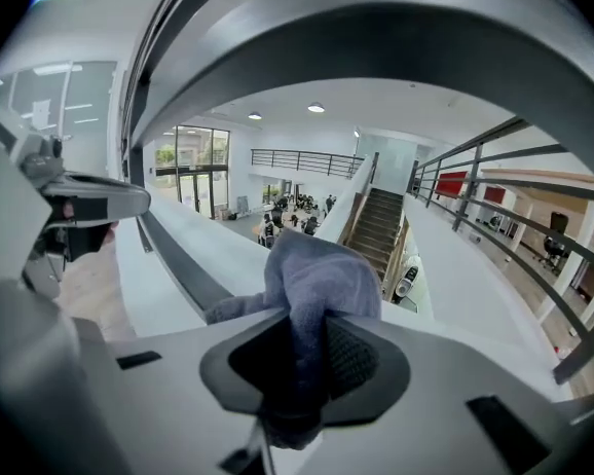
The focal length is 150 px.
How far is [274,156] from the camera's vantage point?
7.135 metres

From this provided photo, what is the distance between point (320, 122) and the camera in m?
5.615

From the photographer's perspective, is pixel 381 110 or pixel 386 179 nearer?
pixel 381 110

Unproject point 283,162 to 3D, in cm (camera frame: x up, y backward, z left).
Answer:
(358.9, -702.5, 69.3)

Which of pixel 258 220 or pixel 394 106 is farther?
pixel 258 220

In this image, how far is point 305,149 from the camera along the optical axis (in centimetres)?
633.6

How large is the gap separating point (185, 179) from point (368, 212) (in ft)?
24.637

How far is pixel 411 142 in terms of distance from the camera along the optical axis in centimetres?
501.8

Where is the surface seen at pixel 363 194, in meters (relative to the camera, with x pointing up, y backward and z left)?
(1.359, -4.573, -2.103)

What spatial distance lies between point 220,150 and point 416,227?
835.2 cm

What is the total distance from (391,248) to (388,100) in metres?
4.986

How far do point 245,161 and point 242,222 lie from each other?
10.881 ft

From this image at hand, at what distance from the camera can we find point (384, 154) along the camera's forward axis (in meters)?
5.829

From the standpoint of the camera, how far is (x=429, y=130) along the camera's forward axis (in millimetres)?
3450

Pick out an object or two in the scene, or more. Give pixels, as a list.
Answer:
- cloth (314, 279)

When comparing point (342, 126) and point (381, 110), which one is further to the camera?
point (342, 126)

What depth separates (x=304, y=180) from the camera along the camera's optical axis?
6.638 m

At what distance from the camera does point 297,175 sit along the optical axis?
265.63 inches
